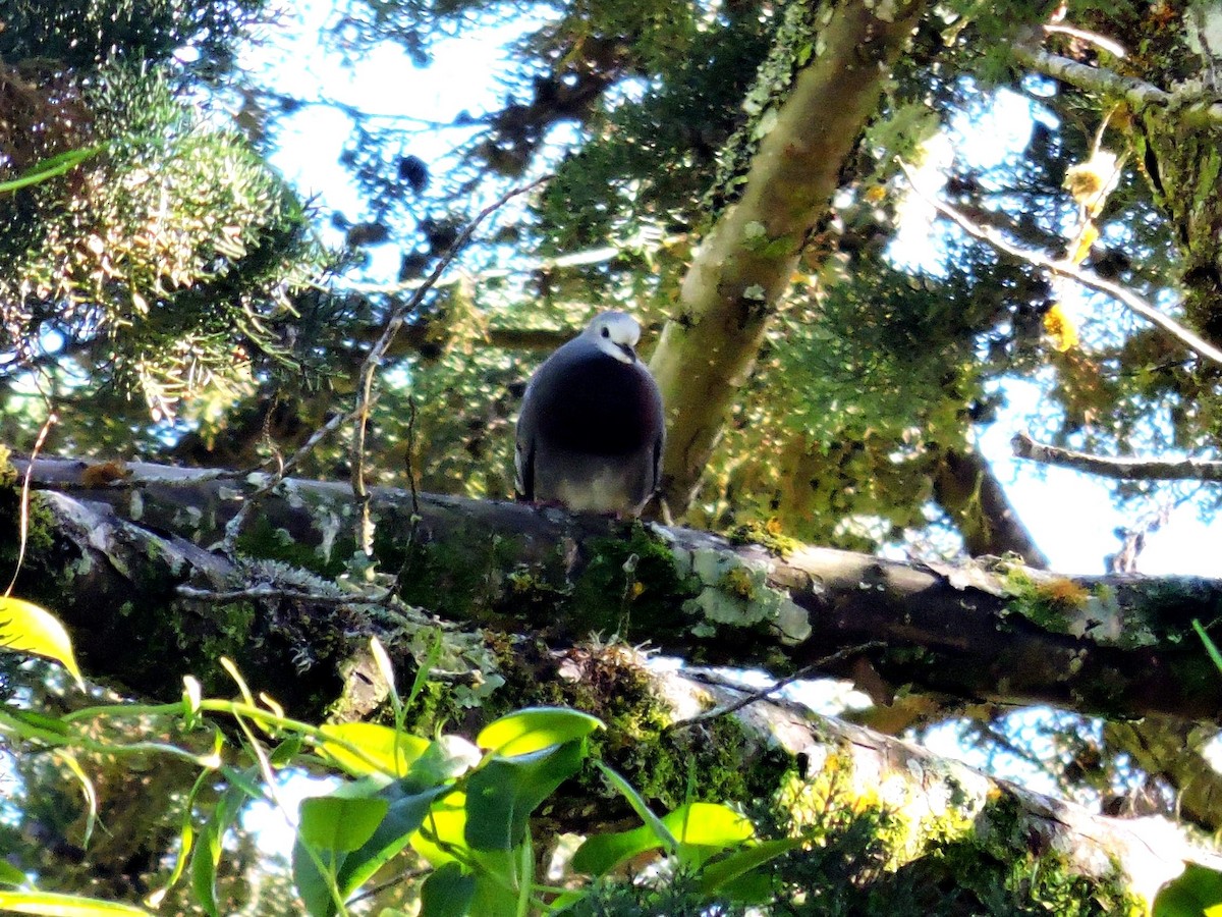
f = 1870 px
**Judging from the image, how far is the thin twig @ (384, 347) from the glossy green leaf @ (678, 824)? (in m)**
Looks like 0.38 m.

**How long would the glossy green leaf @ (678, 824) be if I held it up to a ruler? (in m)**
I'd say 0.12 m.

